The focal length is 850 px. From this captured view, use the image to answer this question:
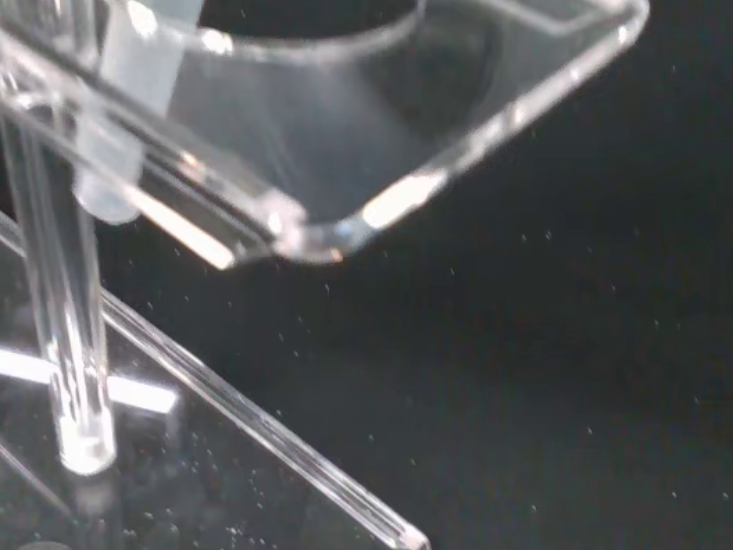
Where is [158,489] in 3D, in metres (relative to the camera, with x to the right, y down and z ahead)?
(-0.063, 0.065, 0.257)

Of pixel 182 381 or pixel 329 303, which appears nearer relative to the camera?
pixel 182 381

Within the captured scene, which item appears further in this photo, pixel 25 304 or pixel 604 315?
pixel 604 315

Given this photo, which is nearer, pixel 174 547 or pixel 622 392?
pixel 174 547

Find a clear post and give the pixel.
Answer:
[71,307]

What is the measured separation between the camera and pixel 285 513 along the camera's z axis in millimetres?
258

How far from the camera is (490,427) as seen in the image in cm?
29.7

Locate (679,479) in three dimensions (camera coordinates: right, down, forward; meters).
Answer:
(0.107, 0.070, 0.294)

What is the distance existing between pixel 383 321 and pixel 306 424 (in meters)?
0.059

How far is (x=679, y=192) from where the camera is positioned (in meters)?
0.415

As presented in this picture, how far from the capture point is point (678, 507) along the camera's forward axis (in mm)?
287

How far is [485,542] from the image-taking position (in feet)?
0.870

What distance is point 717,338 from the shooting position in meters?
0.347

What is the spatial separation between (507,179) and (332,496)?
0.635ft

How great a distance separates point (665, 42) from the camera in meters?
0.523

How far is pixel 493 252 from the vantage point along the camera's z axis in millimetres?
363

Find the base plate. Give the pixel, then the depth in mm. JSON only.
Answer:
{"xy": [217, 503], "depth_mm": 257}

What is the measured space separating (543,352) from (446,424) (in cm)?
5.6

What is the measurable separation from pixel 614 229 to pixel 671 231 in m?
0.028
